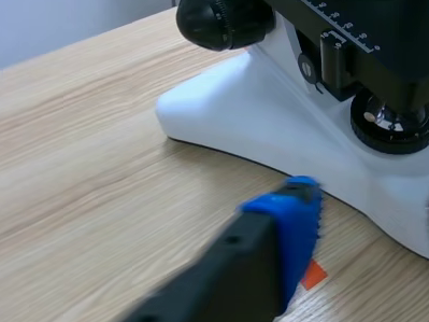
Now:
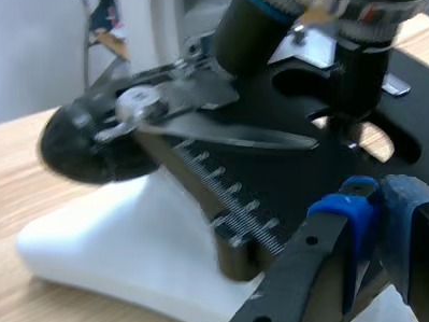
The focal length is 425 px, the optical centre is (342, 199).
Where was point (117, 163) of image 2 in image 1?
[234, 28]
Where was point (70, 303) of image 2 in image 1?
[195, 158]
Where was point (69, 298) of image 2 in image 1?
[194, 155]
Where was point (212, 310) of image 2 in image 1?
[310, 157]
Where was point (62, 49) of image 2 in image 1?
out of view
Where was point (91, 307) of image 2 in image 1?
[211, 162]
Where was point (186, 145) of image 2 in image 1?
out of view
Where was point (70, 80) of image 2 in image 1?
[159, 2]
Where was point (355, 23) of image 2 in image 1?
out of view
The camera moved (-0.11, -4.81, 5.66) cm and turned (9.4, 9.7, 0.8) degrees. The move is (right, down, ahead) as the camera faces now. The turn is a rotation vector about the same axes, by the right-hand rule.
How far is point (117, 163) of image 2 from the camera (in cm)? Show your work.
Match in image 1: (234, 28)
Lens distortion: small
Corrected for the turn = (234, 28) rotated by (-9.4, -9.7, -0.8) degrees = (159, 99)
Disparity in y = 99 − 163 = -64 px
Pixels from centre = 99 − 199 = -100 px
Depth = (focal length × move down − pixels from centre × move ahead) ÷ disparity = (425 × (-4.81) − (-100) × 5.66) ÷ (-64) = (-2044.25 − (-566)) ÷ (-64) = -1478.25 ÷ (-64) = 23.1 cm
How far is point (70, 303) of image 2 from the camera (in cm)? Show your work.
Match in image 1: (195, 158)
Lens distortion: small
Corrected for the turn = (195, 158) rotated by (-9.4, -9.7, -0.8) degrees = (109, 230)
Disparity in y = 230 − 303 = -73 px
Pixels from centre = 230 − 199 = 31 px
Depth = (focal length × move down − pixels from centre × move ahead) ÷ disparity = (425 × (-4.81) − 31 × 5.66) ÷ (-73) = (-2044.25 − 175.46) ÷ (-73) = -2219.71 ÷ (-73) = 30.4 cm
